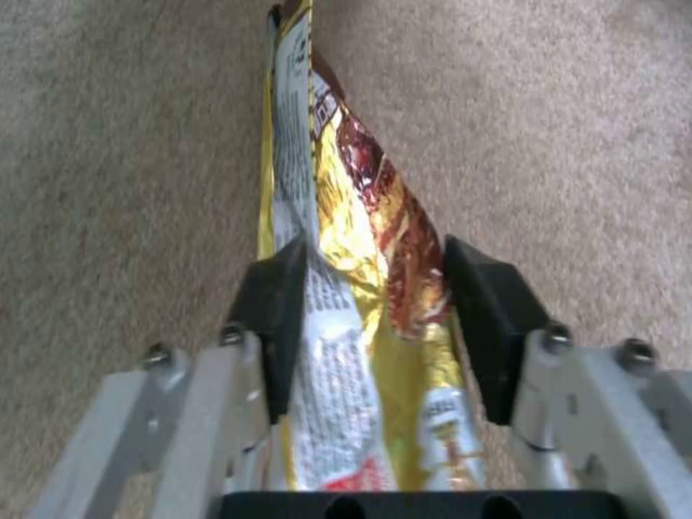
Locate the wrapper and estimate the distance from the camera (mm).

(360, 302), 124 millimeters

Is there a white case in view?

no

